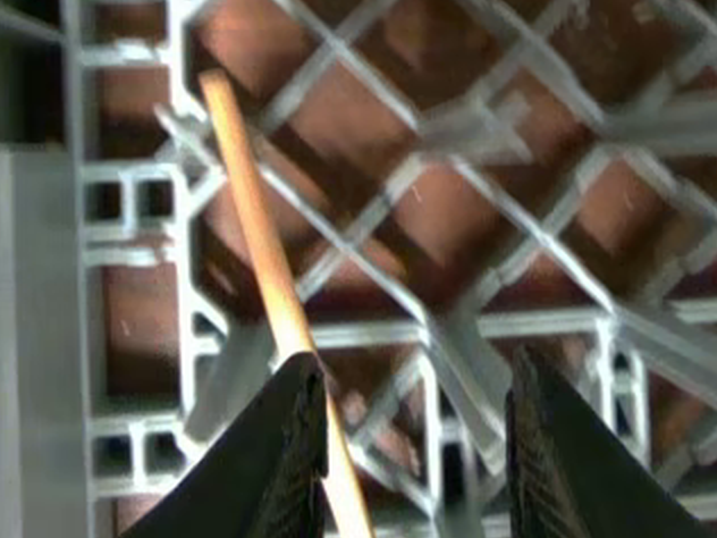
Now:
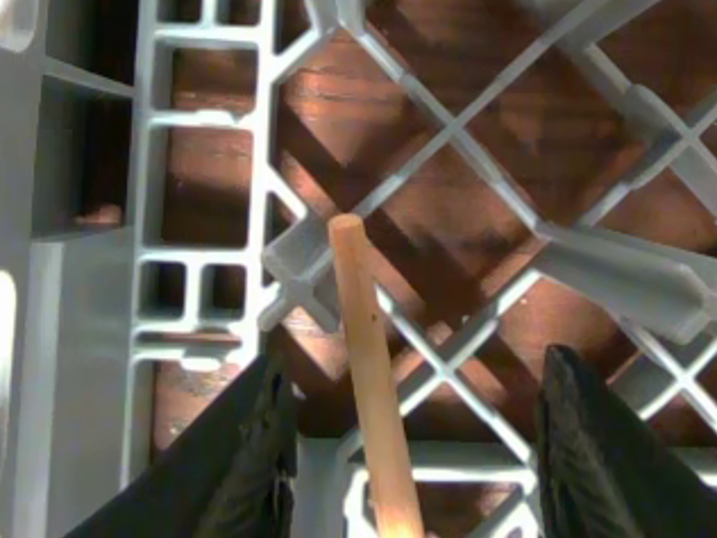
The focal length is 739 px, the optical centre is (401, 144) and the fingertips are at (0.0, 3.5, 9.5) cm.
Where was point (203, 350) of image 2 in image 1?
[142, 251]
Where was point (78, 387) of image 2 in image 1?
[35, 274]
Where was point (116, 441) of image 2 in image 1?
[74, 326]
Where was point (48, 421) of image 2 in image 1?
[12, 298]
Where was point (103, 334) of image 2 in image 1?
[54, 238]
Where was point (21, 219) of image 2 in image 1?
out of view
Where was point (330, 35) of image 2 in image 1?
out of view
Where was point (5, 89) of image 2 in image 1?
out of view
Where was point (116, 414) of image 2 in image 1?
[72, 304]
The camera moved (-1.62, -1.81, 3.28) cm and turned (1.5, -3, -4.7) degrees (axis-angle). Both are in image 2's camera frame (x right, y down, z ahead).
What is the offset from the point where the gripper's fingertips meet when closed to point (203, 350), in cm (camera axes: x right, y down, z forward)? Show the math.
Match in image 1: (142, 251)
Lens distortion: small
Corrected for the turn = (142, 251) rotated by (-1.5, 3, 4.7) degrees = (175, 249)
Disparity in y = 249 - 350 = -101 px
Pixels from centre = 249 - 144 = 105 px
Depth = (focal length * move down - pixels from centre * move ahead) / disparity = (739 * (-1.81) - 105 * 3.28) / (-101) = (-1337.59 - 344.4) / (-101) = -1681.99 / (-101) = 16.7 cm
Right of the camera = (x - centre x) * depth / focal length = (203 - 401) * 16.7 / 739 = -4.5 cm
Down from the camera = (y - centre y) * depth / focal length = (350 - 144) * 16.7 / 739 = 4.7 cm
From the fingertips = (right, down, depth) - fingertips = (-4.5, 4.7, 16.7) - (0.0, 3.5, 9.5) = (-4.5, 1.2, 7.2) cm
If I closed now, would that point be between the fingertips? no
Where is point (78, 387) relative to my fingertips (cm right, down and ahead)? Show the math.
Match in image 1: (35, 274)
Lens distortion: small
Corrected for the turn = (35, 274) rotated by (-1.5, 3, 4.7) degrees = (71, 262)
Disparity in y = 262 - 387 = -125 px
Pixels from centre = 262 - 144 = 118 px
Depth = (focal length * move down - pixels from centre * move ahead) / disparity = (739 * (-1.81) - 118 * 3.28) / (-125) = (-1337.59 - 387.04) / (-125) = -1724.63 / (-125) = 13.8 cm
Right of the camera = (x - centre x) * depth / focal length = (78 - 401) * 13.8 / 739 = -6.0 cm
Down from the camera = (y - centre y) * depth / focal length = (387 - 144) * 13.8 / 739 = 4.5 cm
From the fingertips = (right, down, depth) - fingertips = (-6.0, 4.5, 13.8) - (0.0, 3.5, 9.5) = (-6.0, 1.0, 4.3) cm
If I closed now, would that point be between the fingertips? no
